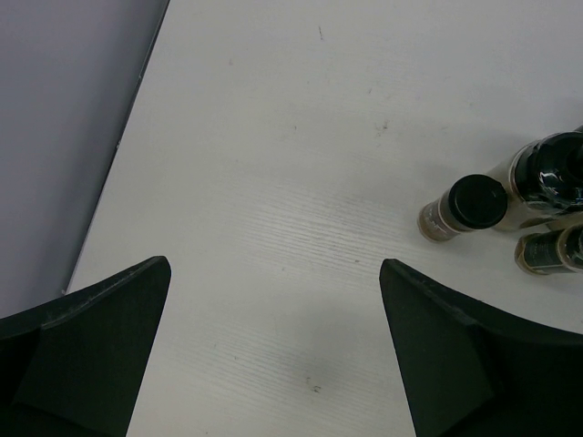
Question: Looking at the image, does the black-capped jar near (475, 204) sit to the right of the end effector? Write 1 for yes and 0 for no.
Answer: 1

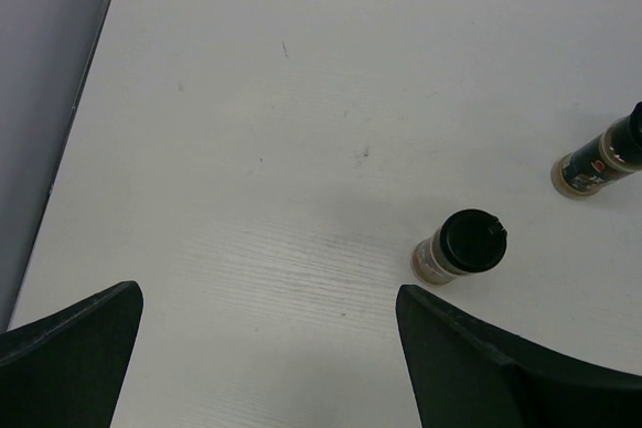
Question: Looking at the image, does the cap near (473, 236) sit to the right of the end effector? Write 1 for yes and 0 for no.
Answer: 1

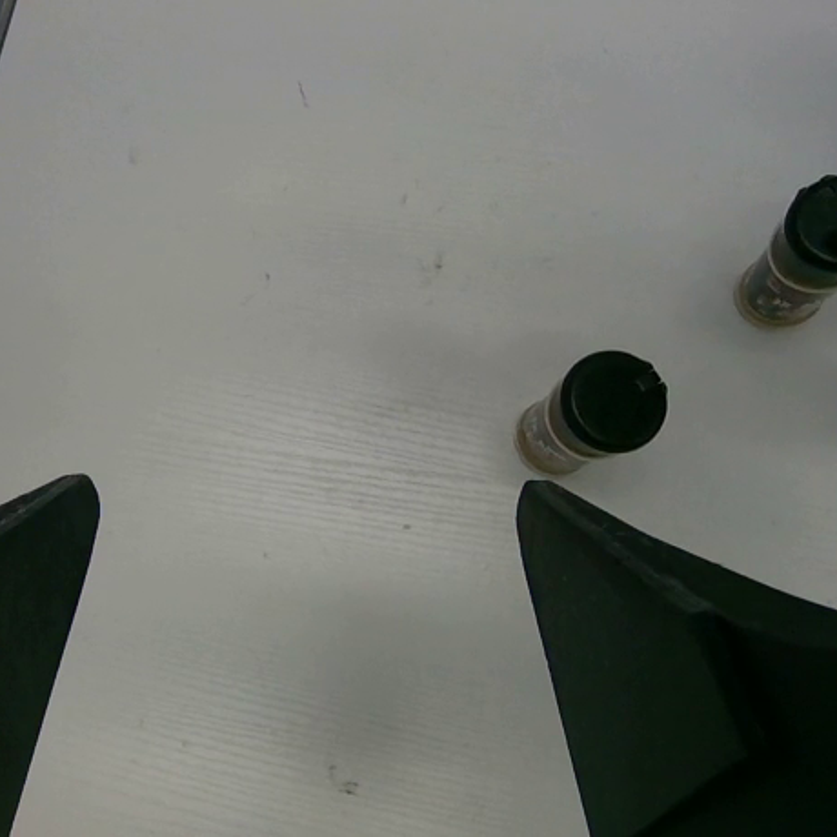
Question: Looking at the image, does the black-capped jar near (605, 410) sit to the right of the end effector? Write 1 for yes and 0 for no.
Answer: 1

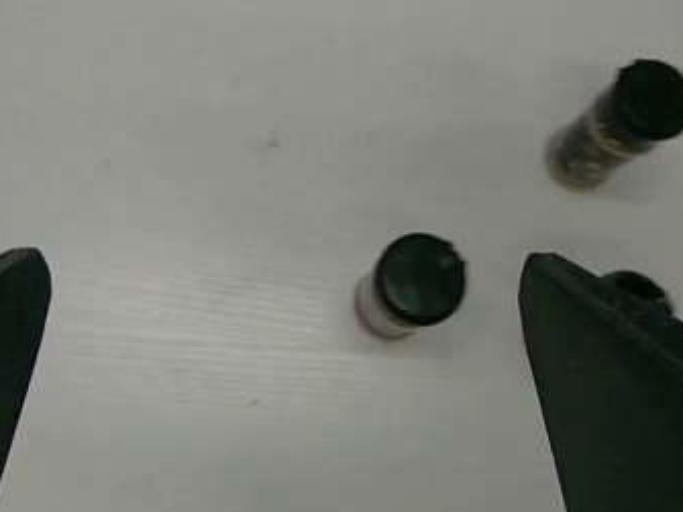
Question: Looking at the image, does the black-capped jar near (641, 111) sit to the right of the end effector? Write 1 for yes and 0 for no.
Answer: 1

